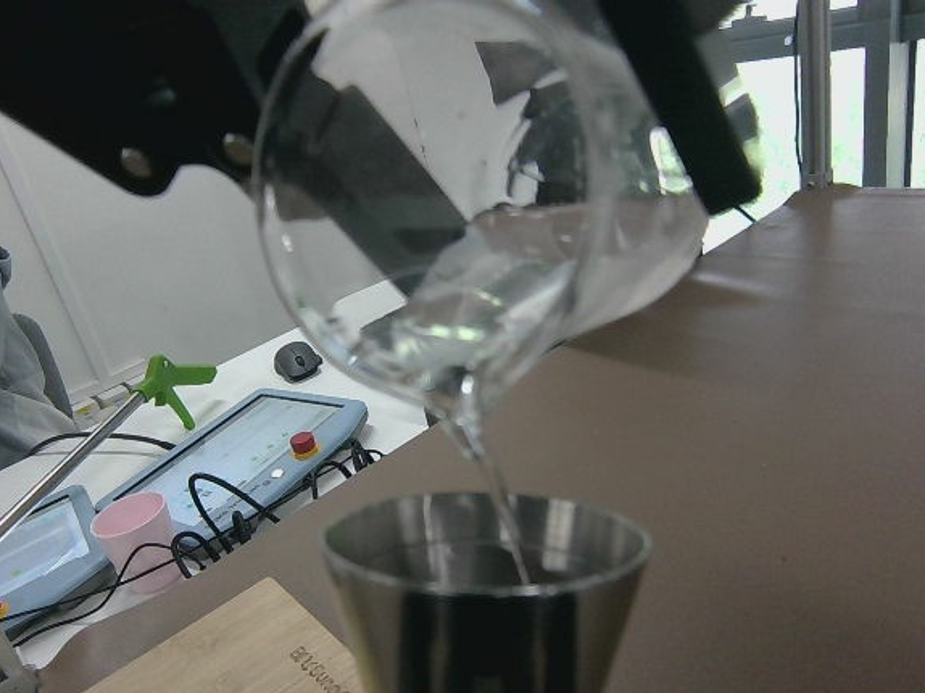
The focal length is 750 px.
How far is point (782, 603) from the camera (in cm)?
43.6
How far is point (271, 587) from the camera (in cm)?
53.4
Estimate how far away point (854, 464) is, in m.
0.530
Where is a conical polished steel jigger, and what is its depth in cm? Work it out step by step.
Location: (482, 668)
Endpoints: (348, 633), (619, 633)
Span in pixels = 619 − 348 = 271 px
Physical span ≈ 3.8 cm
Distance = focal length × physical span / span in pixels = 750 × 3.8 / 271 = 10.5 cm
